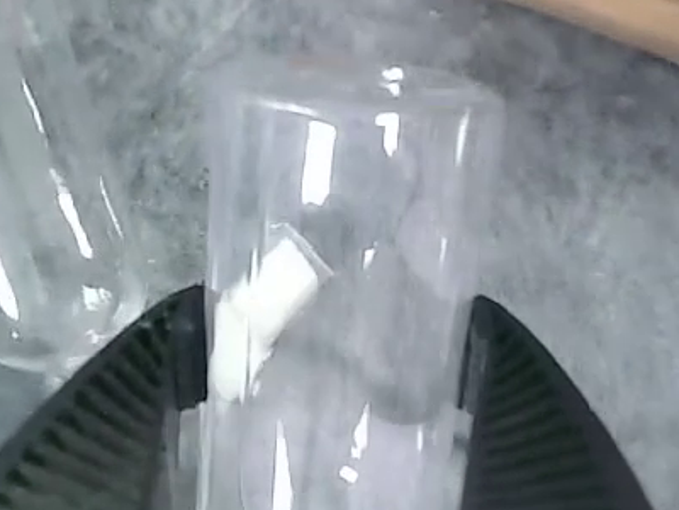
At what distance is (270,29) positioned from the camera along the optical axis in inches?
6.88

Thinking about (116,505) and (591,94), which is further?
(591,94)

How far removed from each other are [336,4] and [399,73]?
22 millimetres

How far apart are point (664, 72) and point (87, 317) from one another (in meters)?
0.152

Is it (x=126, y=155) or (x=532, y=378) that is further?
(x=126, y=155)

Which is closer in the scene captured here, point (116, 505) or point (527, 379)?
point (116, 505)

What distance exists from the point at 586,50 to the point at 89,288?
0.134m

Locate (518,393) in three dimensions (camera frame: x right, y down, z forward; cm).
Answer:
(2.5, 2.0, 11.1)

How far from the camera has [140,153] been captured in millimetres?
186

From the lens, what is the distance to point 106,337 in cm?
19.9

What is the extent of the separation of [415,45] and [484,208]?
42 millimetres

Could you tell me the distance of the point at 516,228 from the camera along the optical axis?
7.28 inches

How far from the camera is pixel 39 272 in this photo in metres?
0.195

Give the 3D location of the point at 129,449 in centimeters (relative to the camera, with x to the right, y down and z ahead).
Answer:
(-2.6, 2.4, 9.8)

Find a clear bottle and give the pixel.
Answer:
(352, 175)

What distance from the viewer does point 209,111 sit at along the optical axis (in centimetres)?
18.1

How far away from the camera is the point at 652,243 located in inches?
7.23

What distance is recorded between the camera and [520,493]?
0.307 feet
